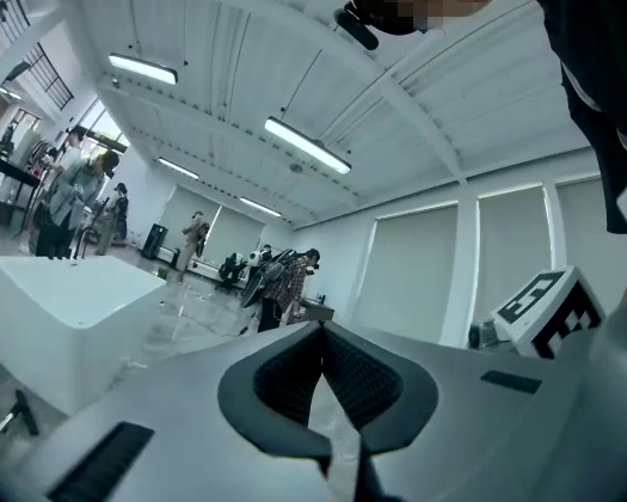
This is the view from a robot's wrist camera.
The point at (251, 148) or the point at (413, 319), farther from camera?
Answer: the point at (251, 148)
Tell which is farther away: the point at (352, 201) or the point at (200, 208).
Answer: the point at (200, 208)
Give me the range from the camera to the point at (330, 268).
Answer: 387 centimetres
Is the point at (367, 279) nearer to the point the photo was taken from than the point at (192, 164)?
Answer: yes
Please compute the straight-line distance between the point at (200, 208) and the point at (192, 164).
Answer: 112 centimetres
